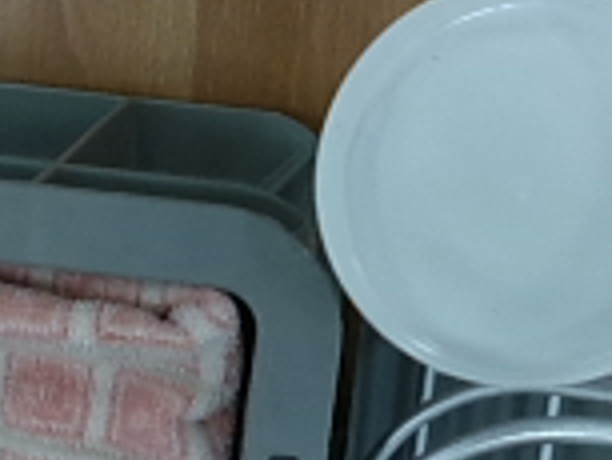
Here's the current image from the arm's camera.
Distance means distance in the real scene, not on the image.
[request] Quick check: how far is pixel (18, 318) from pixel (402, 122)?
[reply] About 0.077 meters
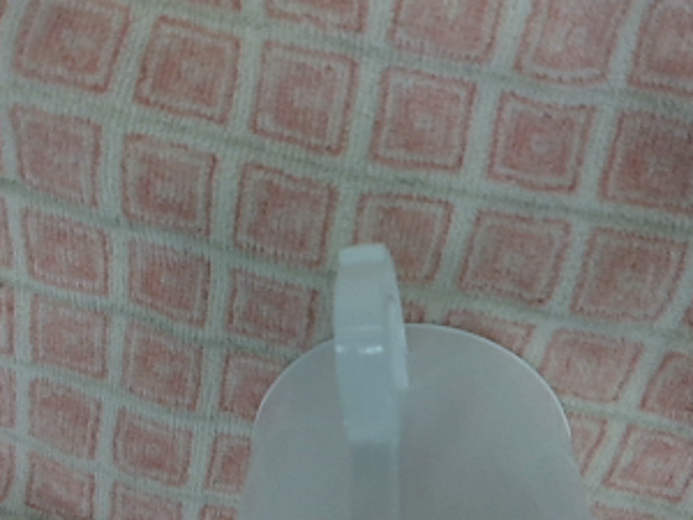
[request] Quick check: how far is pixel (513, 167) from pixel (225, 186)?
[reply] About 0.054 meters
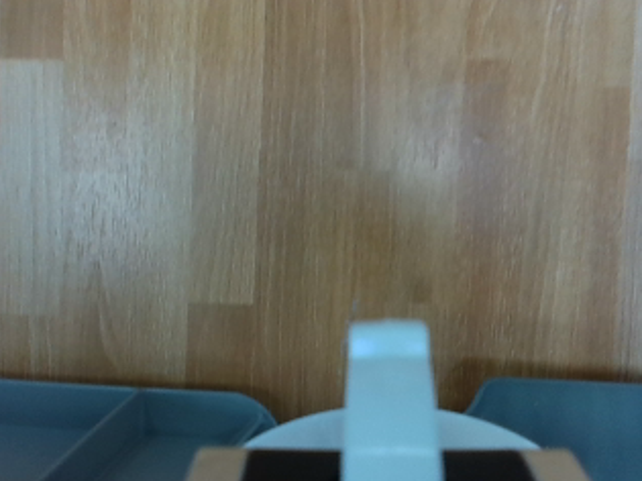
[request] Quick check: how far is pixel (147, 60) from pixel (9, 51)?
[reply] About 0.057 meters
